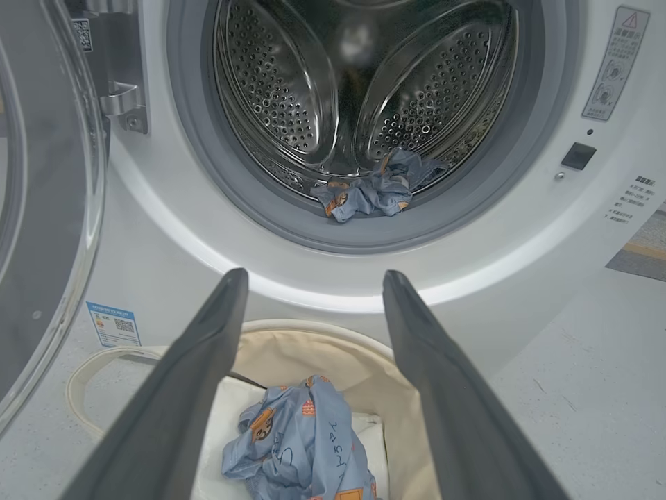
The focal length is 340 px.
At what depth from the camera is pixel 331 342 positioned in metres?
0.450

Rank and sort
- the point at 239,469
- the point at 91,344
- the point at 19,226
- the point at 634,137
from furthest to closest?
the point at 91,344, the point at 239,469, the point at 634,137, the point at 19,226

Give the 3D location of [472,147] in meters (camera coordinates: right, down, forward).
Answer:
(0.151, -0.111, 0.366)

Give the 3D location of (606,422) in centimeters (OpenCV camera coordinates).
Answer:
(55.3, 34.9, 67.7)

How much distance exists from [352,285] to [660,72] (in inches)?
13.59

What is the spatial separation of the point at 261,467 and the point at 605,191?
0.443 meters

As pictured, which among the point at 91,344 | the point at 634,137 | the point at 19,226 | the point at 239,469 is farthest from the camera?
the point at 91,344

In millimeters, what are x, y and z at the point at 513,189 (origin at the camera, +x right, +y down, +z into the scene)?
(179, -60, 335)

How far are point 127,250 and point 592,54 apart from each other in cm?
49.1

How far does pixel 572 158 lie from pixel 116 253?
1.634ft

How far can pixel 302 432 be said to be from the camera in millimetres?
371

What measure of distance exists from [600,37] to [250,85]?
1.073 ft

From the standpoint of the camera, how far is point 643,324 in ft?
3.100

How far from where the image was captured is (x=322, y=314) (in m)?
0.439

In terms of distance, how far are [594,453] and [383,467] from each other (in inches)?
18.23

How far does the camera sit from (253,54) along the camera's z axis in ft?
1.193

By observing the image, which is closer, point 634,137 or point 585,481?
point 634,137

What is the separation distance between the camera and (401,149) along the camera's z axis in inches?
19.54

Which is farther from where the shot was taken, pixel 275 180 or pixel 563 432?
pixel 563 432

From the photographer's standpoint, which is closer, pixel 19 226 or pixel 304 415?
pixel 19 226

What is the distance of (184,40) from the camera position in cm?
26.6

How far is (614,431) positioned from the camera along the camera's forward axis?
0.664 m

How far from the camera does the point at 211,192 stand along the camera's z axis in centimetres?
35.9
